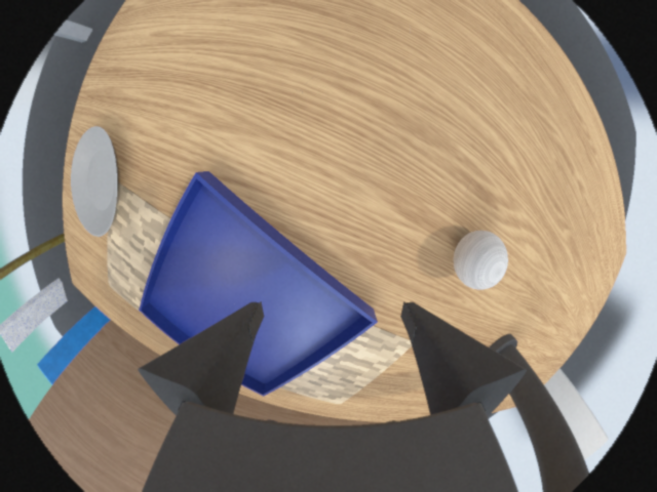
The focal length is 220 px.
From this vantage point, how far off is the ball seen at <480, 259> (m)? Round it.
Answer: around 0.19 m
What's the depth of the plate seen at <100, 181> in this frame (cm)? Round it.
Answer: around 19 cm
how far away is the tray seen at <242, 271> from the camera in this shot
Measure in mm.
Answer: around 244 mm
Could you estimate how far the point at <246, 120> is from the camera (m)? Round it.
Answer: around 0.19 m
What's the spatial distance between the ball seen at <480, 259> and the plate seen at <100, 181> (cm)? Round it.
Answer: around 53 cm
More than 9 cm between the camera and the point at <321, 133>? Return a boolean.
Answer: true
